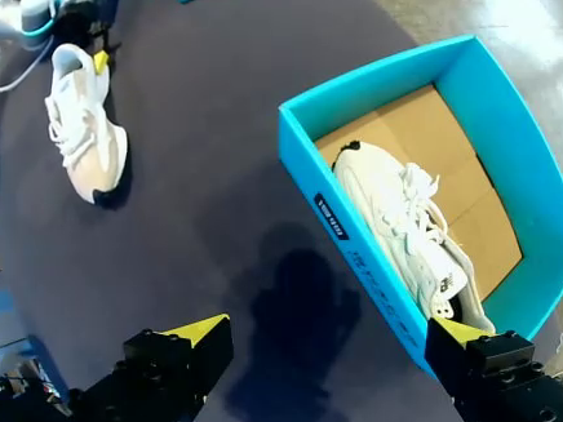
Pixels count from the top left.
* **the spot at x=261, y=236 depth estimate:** 35.2 cm
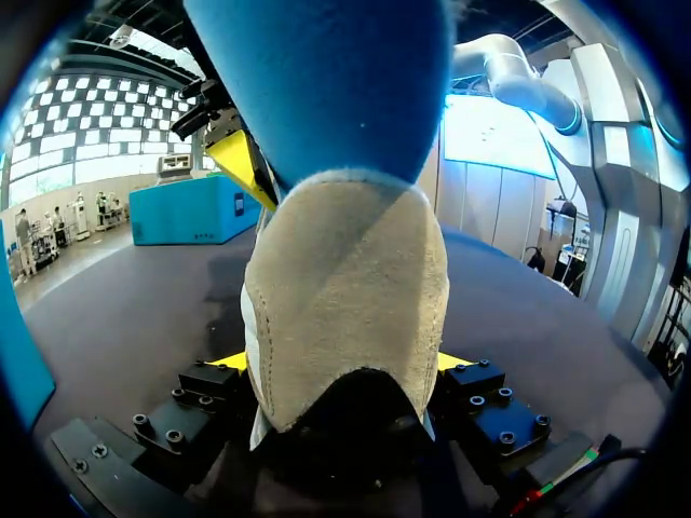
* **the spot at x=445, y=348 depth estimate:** 16.5 cm
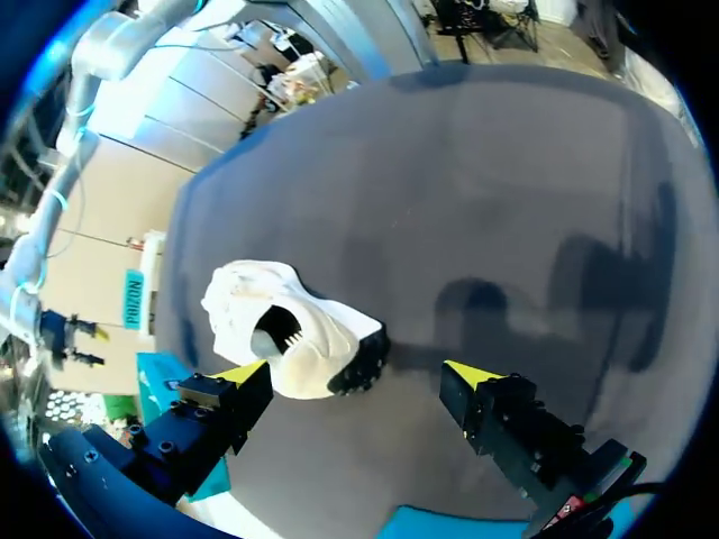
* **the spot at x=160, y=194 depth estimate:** 143.7 cm
